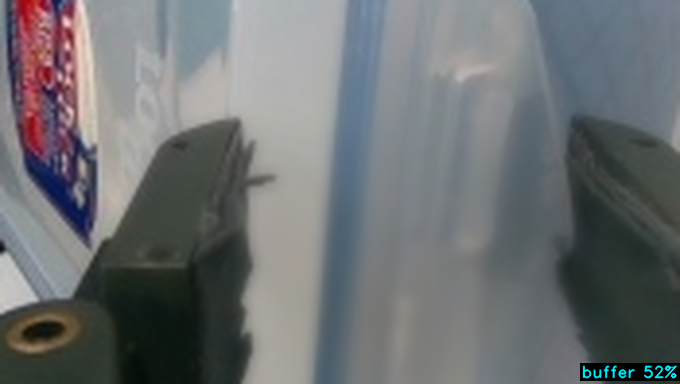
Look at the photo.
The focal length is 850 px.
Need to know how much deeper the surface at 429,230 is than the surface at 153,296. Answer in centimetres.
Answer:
2.5
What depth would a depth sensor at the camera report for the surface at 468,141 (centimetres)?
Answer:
9.3
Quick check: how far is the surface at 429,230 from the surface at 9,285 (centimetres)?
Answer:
49.2
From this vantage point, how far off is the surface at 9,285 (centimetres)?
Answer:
53.3
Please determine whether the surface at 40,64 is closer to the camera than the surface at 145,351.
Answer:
no
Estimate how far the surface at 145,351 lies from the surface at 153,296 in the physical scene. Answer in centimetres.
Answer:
0.5
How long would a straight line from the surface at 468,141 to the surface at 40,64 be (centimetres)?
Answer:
14.0
